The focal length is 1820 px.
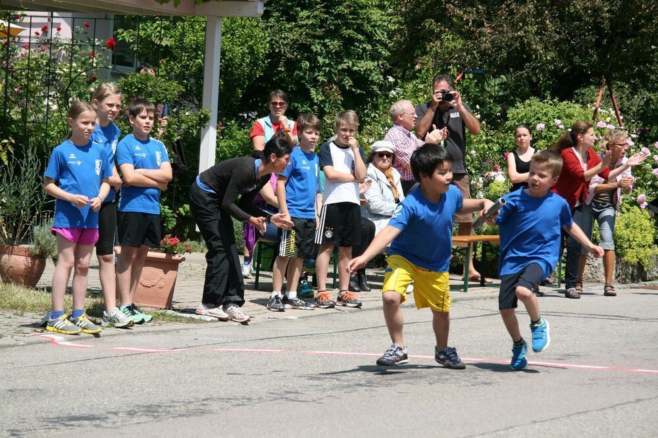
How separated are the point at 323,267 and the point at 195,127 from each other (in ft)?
25.2

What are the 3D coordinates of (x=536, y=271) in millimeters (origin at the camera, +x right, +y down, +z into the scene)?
(1485, 374, 13055)

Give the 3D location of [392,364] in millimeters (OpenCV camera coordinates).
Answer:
(443, 1012, 12727)

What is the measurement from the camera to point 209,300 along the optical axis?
17.1 metres

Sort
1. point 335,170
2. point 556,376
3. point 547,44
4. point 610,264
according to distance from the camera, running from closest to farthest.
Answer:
point 556,376 → point 335,170 → point 610,264 → point 547,44

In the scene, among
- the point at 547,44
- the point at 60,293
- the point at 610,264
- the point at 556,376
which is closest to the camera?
the point at 556,376

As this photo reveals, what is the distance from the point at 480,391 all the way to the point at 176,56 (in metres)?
21.8

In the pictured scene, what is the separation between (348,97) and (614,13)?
6.14 m

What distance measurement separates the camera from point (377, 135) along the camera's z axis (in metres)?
28.0

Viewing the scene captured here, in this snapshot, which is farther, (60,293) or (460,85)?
(460,85)

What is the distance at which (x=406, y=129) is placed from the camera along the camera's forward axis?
21578 millimetres

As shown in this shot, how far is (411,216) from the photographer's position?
1273 cm

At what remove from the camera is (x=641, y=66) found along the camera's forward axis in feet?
136

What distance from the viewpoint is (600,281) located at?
83.0 ft

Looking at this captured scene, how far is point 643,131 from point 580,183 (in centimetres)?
2024

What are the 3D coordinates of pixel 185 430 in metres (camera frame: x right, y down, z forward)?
(-0.74, 1.09, 9.39)

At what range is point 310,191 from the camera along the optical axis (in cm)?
1916

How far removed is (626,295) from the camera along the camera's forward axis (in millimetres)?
22578

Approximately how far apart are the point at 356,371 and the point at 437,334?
75 centimetres

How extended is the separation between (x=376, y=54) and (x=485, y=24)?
4.41 metres

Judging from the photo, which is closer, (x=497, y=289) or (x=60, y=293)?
(x=60, y=293)

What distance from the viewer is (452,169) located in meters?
22.2

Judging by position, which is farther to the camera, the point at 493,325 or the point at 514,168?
the point at 514,168
